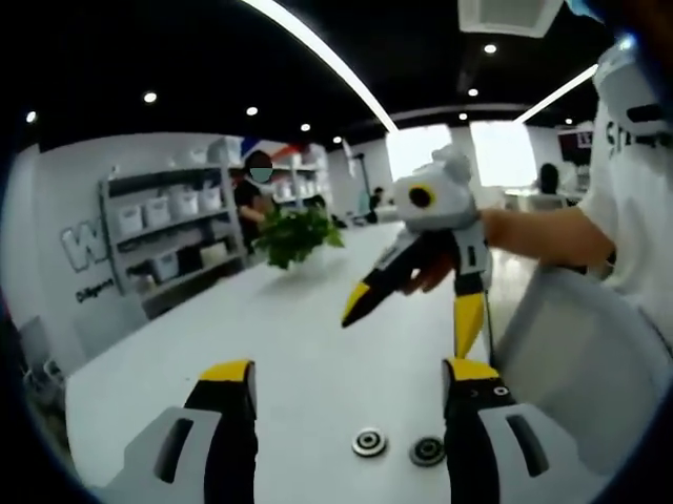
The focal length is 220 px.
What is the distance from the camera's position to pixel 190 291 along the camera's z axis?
7.089 feet

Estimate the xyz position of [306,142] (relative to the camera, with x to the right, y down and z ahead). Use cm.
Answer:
(-78.7, -245.2, 422.2)

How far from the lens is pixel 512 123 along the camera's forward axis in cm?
303.4

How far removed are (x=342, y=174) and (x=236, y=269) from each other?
3.081 metres

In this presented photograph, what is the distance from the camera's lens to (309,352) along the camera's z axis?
44.4 centimetres

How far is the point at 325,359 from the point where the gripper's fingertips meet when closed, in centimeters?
33.1

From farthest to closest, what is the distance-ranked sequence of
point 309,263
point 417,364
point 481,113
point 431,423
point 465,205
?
point 481,113, point 309,263, point 417,364, point 431,423, point 465,205

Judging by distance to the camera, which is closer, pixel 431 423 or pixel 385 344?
pixel 431 423

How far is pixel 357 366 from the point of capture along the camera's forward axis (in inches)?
14.79

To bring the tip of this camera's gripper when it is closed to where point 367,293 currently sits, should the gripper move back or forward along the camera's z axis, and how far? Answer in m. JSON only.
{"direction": "forward", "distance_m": 0.088}

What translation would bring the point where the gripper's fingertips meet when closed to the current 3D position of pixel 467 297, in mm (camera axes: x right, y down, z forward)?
(93, -28, 39)

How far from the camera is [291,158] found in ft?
10.967

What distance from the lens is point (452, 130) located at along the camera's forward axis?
12.586ft

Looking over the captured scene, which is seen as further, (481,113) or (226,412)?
(481,113)

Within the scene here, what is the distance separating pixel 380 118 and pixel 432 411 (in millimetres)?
4396

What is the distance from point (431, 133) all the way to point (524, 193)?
2.311 meters

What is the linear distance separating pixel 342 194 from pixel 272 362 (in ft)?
15.154

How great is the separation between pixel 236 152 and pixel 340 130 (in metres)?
2.746

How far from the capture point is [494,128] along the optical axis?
10.943 feet

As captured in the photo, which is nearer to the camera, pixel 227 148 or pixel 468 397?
pixel 468 397

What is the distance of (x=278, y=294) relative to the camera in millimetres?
797

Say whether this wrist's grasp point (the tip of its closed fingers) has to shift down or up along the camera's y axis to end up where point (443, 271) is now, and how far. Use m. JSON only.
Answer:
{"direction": "up", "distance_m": 0.044}

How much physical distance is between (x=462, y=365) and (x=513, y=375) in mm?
281

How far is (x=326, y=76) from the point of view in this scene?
8.351 ft

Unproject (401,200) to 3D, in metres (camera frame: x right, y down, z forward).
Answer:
(0.057, -0.058, 0.213)

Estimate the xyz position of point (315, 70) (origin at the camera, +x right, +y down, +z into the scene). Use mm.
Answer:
(-399, -2688, 2347)

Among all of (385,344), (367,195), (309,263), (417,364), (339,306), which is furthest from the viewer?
(367,195)
